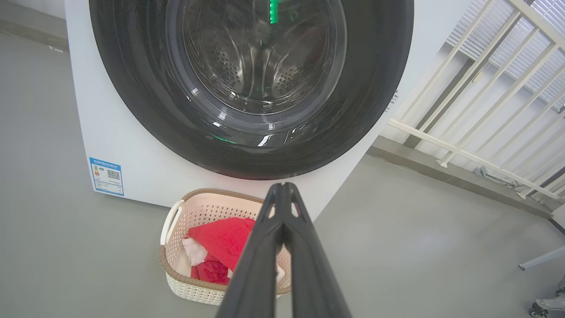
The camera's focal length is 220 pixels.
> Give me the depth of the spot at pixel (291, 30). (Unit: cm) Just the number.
36.1
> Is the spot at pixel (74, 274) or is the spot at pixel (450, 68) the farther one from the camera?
spot at pixel (450, 68)
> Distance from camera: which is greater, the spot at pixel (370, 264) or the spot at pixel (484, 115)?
spot at pixel (484, 115)
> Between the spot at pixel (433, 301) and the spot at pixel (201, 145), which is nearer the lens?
spot at pixel (201, 145)
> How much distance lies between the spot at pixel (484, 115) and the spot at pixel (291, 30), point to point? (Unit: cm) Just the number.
161.7
